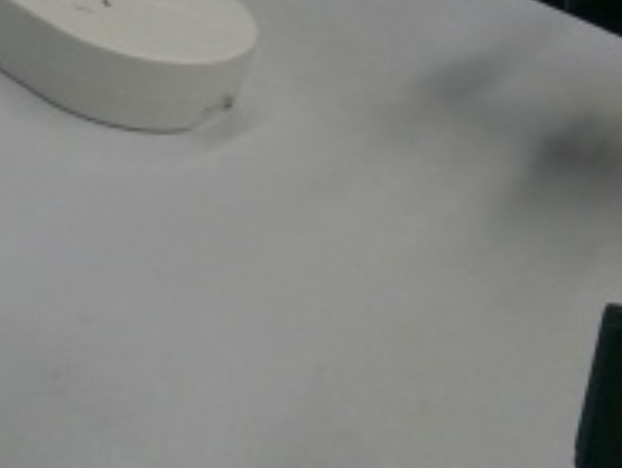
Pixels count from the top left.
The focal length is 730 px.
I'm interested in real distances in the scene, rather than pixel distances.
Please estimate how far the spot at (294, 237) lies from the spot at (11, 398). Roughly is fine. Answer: 12 cm
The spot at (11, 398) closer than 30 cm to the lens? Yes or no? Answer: yes
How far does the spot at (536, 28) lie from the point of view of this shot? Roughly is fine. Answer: 52 cm
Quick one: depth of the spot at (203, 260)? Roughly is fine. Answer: 23 cm
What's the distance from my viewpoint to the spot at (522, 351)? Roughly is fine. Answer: 26 cm
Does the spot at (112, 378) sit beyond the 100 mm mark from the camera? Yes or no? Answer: yes
